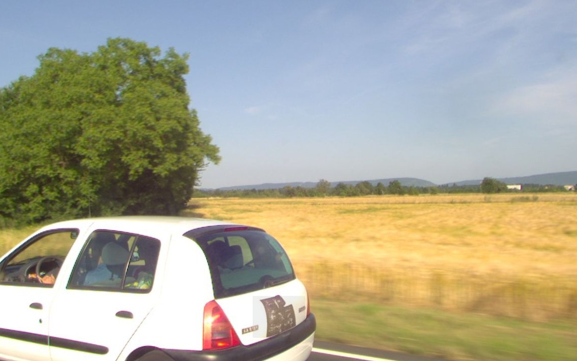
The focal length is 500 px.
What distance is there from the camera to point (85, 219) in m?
27.5

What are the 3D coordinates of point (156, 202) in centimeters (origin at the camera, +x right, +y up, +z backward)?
(-1000, -157, -3662)

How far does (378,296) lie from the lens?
9026mm

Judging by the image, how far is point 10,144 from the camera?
24490 mm

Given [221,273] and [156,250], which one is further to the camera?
[221,273]

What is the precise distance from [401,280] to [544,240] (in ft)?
41.3

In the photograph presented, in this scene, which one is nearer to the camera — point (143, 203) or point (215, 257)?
point (215, 257)

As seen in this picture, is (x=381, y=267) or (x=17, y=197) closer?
(x=381, y=267)

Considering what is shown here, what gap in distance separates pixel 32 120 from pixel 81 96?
3.09m

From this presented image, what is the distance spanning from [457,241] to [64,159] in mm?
25155

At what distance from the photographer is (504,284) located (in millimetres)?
8357

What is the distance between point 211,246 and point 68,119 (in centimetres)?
2451

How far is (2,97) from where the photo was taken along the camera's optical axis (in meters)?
33.0

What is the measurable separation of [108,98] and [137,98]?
1.74 meters

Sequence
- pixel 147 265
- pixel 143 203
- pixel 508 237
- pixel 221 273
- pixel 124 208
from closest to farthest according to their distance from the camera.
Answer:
pixel 147 265 < pixel 221 273 < pixel 508 237 < pixel 124 208 < pixel 143 203

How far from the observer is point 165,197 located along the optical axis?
124ft

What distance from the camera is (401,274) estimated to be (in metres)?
8.98

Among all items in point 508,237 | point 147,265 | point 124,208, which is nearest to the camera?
point 147,265

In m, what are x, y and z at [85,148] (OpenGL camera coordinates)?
(-10.82, 1.62, -25.57)

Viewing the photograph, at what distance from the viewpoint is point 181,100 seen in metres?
29.0

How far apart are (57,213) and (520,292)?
25864 mm

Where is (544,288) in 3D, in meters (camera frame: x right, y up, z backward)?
(3.90, -1.60, -7.91)

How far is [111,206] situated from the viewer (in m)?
30.2
